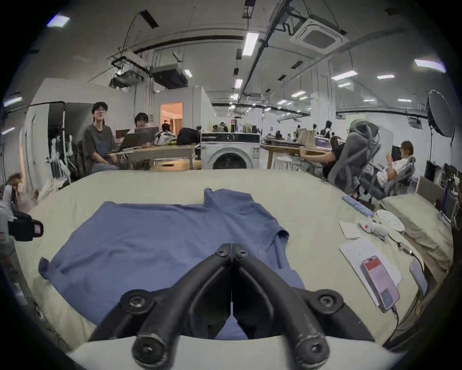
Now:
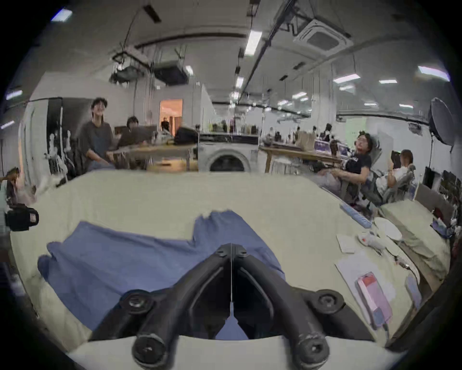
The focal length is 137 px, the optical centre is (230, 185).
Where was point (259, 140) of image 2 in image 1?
[260, 138]
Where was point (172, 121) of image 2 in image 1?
[173, 123]
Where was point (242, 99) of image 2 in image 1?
[242, 100]
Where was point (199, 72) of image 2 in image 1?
[197, 75]
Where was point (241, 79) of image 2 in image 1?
[240, 81]
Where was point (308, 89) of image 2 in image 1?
[307, 87]
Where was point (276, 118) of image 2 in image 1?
[276, 118]
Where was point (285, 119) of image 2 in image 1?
[285, 119]
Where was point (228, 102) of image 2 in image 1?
[228, 104]
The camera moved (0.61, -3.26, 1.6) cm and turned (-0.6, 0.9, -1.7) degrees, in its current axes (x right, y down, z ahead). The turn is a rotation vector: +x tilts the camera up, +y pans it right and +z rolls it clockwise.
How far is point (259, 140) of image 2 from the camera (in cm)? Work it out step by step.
Same point in image 1: (260, 138)
Lens distortion: small
Corrected for the turn = (260, 138) rotated by (0.6, -0.9, 1.7) degrees = (259, 137)
Shift in y = 137 - 140 = -3 px, too small to triangulate
Depth ≈ 126.5 cm
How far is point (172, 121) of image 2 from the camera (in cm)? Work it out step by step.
Same point in image 1: (173, 123)
Lens distortion: too large to triangulate
Depth ≈ 547.9 cm
